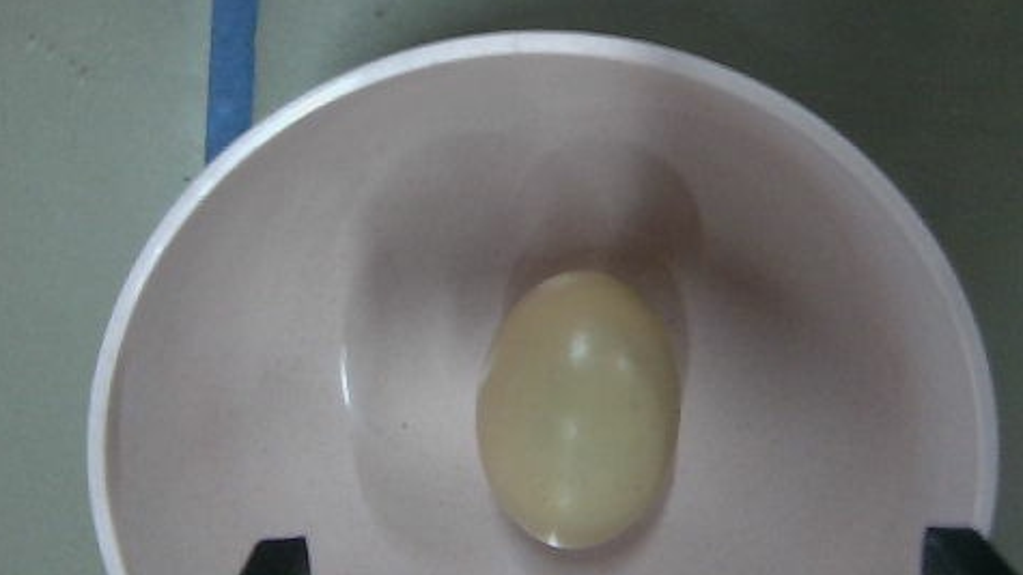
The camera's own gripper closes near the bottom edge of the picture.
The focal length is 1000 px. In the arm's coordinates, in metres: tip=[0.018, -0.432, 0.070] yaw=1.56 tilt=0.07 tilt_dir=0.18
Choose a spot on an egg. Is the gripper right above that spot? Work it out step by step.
Egg: at (580, 386)
Going straight down, the gripper lands at: (593, 463)
Gap right in the picture ~ -0.002 m
Gap up in the picture ~ 0.015 m
Picture right, in the arm's axes = (cos(yaw), sin(yaw)) = (cos(1.56), sin(1.56)) = (0.011, 1.000)
Picture up, in the arm's axes = (-sin(yaw), cos(yaw)) = (-1.000, 0.011)
Move = gap right * picture right + gap up * picture up = -0.002 * (0.011, 1.000) + 0.015 * (-1.000, 0.011) = (-0.015, -0.002) m
Goal = tip + move = (0.018, -0.432) + (-0.015, -0.002) = (0.003, -0.434) m
Distance to move = sqrt((-0.015)**2 + (-0.002)**2) = 0.015 m
Lined up (within 0.02 m)? 0.015 < 0.02, so yes
